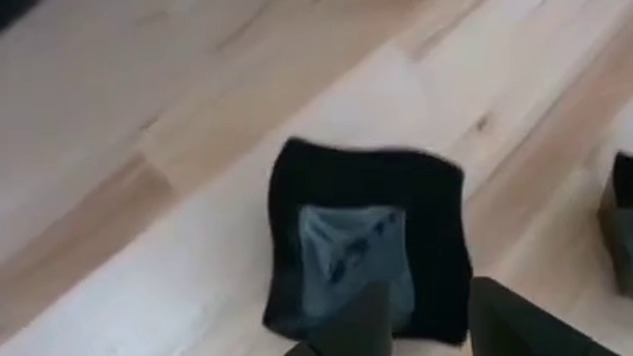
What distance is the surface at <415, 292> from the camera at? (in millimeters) Estimated at 225 mm.
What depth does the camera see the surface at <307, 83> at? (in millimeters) Maybe 282 mm.
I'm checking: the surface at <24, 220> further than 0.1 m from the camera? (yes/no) yes
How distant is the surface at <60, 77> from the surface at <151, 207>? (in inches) Looks like 3 in.
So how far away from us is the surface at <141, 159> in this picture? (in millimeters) Roughly 252 mm.
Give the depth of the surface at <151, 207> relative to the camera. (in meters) 0.24 m or so.
